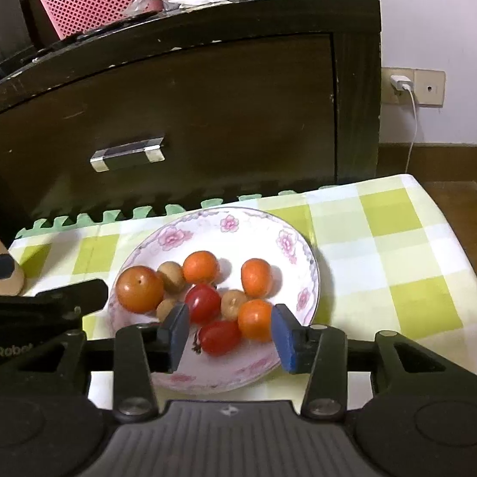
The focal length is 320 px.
how wide would u say the cherry tomato is
A rough figure will do. Answer: 32 mm
I want to know how far the small orange near [255, 318] is from the plate near [208, 215]. A rough figure will do. Answer: 131 mm
So how far away from us is the plate in this picture? A rough figure will do. Answer: 324 mm
